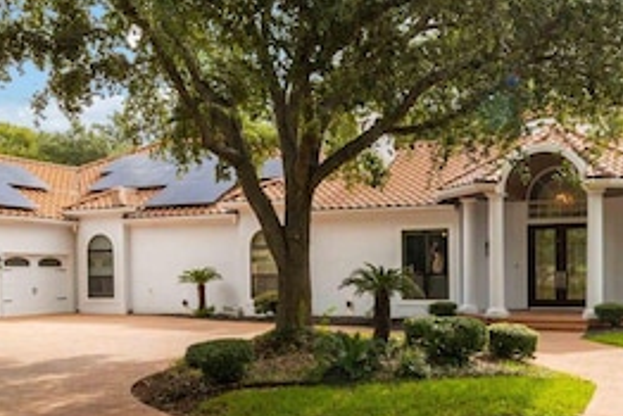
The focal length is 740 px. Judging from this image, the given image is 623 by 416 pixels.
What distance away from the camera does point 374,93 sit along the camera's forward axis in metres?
10.4

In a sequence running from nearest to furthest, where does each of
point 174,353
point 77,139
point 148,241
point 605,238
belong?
point 174,353 → point 605,238 → point 148,241 → point 77,139

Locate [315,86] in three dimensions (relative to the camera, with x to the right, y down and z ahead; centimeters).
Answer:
(12, -184, 1187)

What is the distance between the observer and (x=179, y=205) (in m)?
25.5

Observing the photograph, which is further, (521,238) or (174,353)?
(521,238)

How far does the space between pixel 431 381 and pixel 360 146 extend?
3.84 m

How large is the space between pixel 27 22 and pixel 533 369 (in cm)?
971

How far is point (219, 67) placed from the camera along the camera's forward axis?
485 inches

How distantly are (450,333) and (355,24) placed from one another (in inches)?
183

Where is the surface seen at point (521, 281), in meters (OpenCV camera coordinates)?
(5.93, 2.07, 20.12)

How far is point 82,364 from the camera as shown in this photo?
13712 millimetres

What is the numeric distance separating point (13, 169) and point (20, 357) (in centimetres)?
1564

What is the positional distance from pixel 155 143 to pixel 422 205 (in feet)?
25.1

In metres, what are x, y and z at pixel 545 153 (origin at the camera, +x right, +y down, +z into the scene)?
(5.96, -1.36, 18.40)

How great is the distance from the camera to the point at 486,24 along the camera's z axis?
29.7 feet

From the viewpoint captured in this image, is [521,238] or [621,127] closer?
[621,127]

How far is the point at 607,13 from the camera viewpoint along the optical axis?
25.6 ft

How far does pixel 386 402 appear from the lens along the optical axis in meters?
8.83

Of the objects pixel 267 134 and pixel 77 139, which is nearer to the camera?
pixel 267 134

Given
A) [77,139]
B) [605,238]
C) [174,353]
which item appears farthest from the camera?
[77,139]

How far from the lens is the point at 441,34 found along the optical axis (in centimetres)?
1062

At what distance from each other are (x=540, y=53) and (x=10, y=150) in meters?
44.2

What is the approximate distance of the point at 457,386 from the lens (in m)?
9.47
